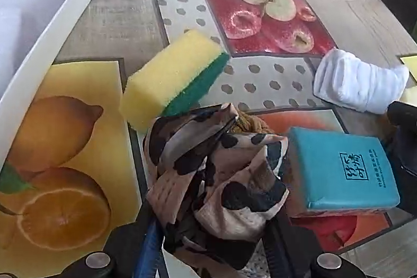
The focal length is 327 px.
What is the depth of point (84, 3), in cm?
23.3
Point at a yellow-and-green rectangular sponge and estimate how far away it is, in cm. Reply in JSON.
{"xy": [170, 81], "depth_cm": 16.4}
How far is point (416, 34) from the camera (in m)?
0.571
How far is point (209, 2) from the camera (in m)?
0.287
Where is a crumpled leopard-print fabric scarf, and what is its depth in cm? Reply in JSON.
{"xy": [215, 195], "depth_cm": 9.7}
